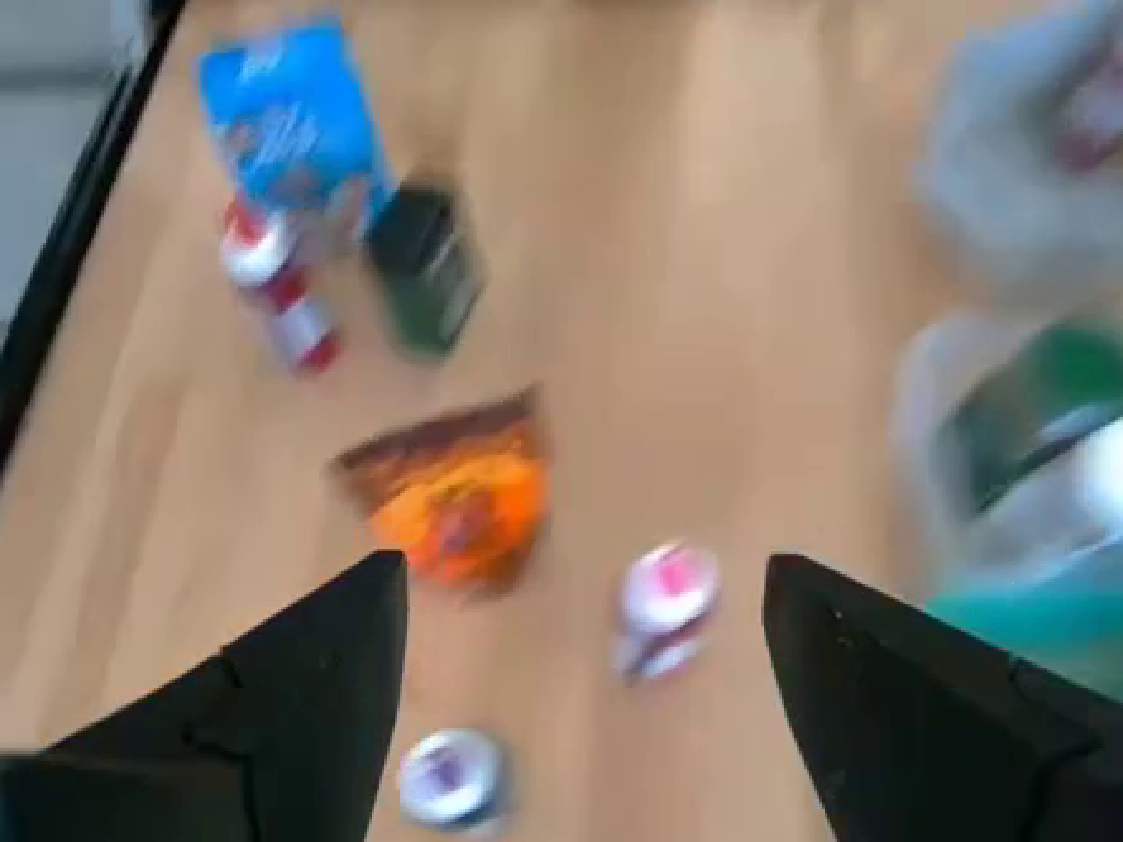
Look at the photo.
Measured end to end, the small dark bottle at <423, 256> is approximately 8.6 cm.
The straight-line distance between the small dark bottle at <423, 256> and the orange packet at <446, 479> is 12.7 cm.
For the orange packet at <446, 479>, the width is 7.4 cm.
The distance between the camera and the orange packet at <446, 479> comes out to 32.6 cm.
